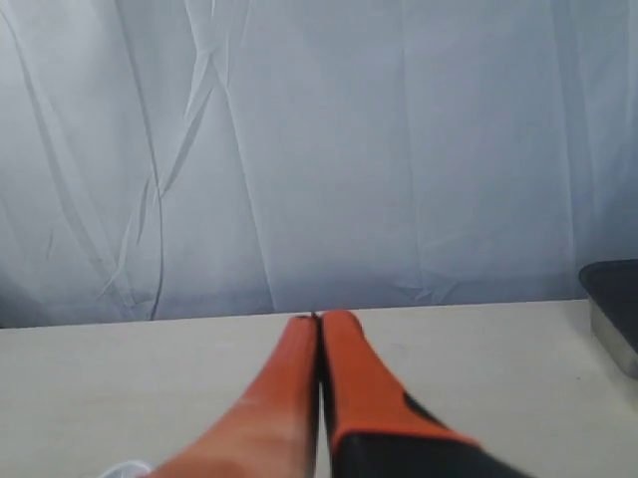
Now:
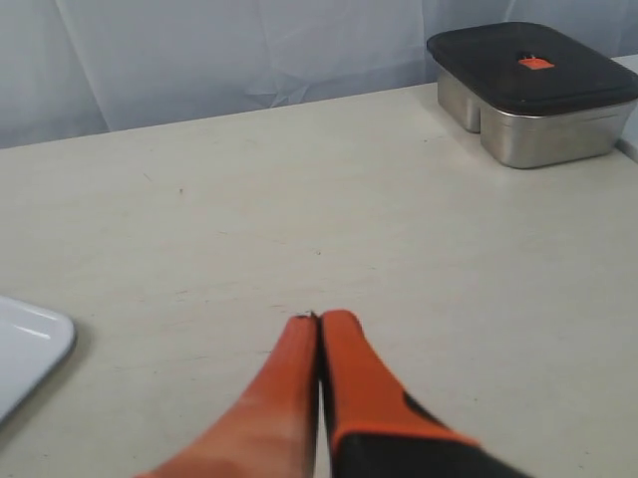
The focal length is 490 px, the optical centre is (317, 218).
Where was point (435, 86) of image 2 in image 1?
[586, 306]
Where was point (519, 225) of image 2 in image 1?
out of view
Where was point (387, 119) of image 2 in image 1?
[535, 341]
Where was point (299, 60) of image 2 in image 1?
[447, 262]
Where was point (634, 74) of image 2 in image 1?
out of view
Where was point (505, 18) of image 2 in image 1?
out of view
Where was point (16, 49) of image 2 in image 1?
[216, 239]
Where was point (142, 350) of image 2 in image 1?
out of view
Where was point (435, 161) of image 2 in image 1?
[588, 408]
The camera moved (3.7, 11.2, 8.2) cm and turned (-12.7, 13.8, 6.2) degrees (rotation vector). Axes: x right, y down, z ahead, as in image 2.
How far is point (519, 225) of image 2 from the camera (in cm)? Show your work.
In image 1: out of view, so can't triangulate
Depth ≈ 43.0 cm
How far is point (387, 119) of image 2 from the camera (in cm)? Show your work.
In image 1: (535, 341)
Lens distortion: small
Without the rotation = (535, 341) rotated by (12.7, -13.8, -6.2) degrees = (406, 209)
Disparity in y = 209 - 119 = 90 px
Pixels from centre = 209 - 218 = -9 px
Depth = (focal length · move down - pixels from centre · move ahead) / disparity = (490 · 11.2 - (-9) · 8.2) / 90 = (5488 - (-73.8)) / 90 = 5561.8 / 90 = 61.8 cm
